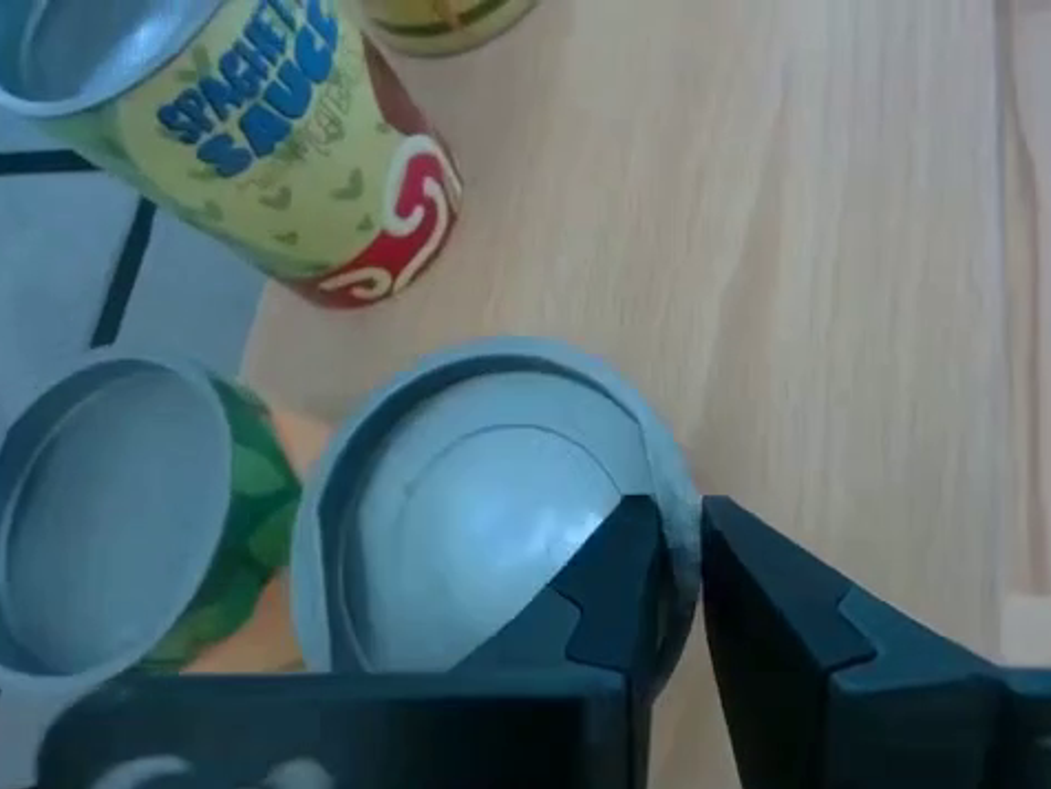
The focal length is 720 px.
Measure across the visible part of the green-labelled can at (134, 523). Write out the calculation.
Actual span ≈ 6.0 cm
Opposite edges: (54, 690), (207, 372)
Apparent span = sqrt((207 - 54)^2 + (690 - 372)^2) = 353 px
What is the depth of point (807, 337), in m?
0.16
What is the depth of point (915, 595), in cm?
13.9
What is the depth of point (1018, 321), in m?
0.29
